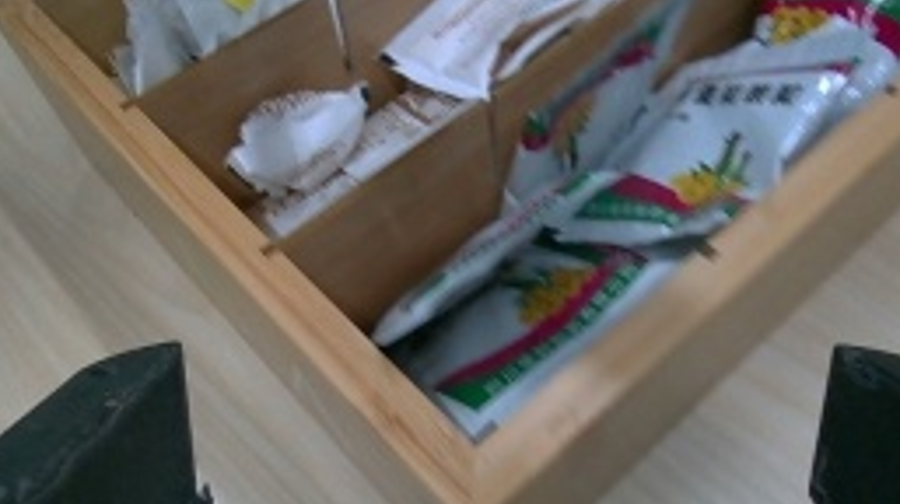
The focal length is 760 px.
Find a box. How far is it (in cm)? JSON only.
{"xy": [492, 495], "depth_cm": 14.3}
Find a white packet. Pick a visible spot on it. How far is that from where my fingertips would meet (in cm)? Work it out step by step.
Where the fingertips would meet: at (496, 373), depth: about 11.2 cm
White packet: at (299, 127), depth: about 22.8 cm
Ahead = object depth - fingertip depth = 22.8 - 11.2 = 11.6 cm
Right of the fingertips: about -5.0 cm
Down from the fingertips: about -6.7 cm
Straight-line distance = sqrt(ahead^2 + right^2 + down^2) = sqrt(11.6^2 + (-5.0)^2 + (-6.7)^2) = 14.3 cm
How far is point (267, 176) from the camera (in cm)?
22.4
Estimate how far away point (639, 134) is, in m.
0.232
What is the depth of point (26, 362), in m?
0.258
